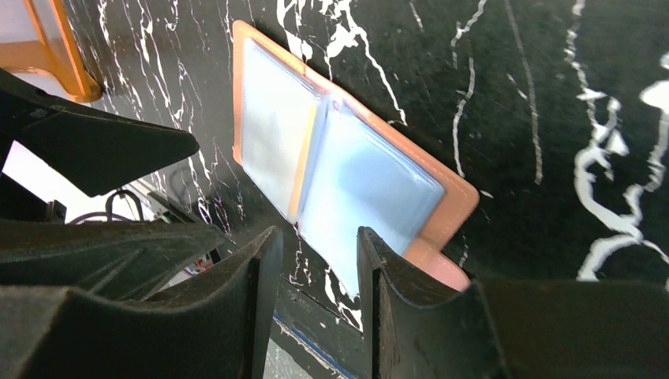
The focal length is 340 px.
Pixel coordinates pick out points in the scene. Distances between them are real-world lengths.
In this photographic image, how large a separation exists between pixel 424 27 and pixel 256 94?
10.8cm

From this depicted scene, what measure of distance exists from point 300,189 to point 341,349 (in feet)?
0.514

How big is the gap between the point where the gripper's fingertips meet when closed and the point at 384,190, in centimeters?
3.7

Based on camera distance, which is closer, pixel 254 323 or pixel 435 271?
pixel 254 323

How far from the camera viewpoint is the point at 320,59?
16.4 centimetres

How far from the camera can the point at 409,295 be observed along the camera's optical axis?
0.072 metres

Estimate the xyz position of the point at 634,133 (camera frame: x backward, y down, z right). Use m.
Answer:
(-0.093, -0.016, 0.082)

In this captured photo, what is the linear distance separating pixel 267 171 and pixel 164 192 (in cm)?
31.4

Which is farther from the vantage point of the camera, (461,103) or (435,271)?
(435,271)

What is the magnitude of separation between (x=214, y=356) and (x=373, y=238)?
0.234 ft

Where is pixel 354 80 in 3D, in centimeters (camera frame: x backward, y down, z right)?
(-15.4, -5.1, 0.9)

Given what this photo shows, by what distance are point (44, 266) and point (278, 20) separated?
5.85 inches

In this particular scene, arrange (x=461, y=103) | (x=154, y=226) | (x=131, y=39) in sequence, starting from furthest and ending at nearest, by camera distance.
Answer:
(x=131, y=39)
(x=154, y=226)
(x=461, y=103)

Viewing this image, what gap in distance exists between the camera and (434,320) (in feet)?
0.148

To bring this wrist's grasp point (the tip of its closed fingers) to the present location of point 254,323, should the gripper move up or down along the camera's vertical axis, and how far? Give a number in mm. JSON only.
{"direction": "down", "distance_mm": 19}

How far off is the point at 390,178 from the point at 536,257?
65 millimetres

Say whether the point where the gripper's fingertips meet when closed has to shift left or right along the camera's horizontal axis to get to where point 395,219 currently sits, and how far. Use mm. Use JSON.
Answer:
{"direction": "right", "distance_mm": 36}

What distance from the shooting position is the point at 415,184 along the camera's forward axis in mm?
144

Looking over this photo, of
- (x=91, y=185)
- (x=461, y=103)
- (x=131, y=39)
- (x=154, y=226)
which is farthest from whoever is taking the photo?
(x=131, y=39)

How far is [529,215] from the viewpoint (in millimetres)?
123

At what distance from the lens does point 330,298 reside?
0.832ft

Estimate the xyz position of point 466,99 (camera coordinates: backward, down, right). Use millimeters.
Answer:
(-122, -34, 47)

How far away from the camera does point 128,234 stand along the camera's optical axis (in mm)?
141

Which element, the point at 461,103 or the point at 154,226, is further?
the point at 154,226

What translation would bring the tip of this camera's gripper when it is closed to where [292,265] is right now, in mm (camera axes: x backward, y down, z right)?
(-128, 41, -27)

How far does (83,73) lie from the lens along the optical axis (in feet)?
1.476

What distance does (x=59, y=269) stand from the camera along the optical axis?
132mm
